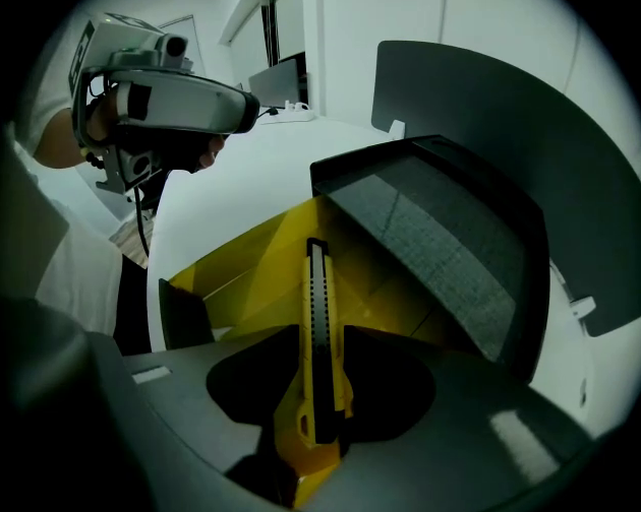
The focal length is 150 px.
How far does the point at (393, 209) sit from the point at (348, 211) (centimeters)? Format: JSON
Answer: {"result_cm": 3.6}
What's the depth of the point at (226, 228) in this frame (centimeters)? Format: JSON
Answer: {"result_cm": 18.7}
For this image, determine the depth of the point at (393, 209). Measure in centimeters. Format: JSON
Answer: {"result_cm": 11.0}
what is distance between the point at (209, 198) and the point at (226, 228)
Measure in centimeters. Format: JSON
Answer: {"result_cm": 10.1}
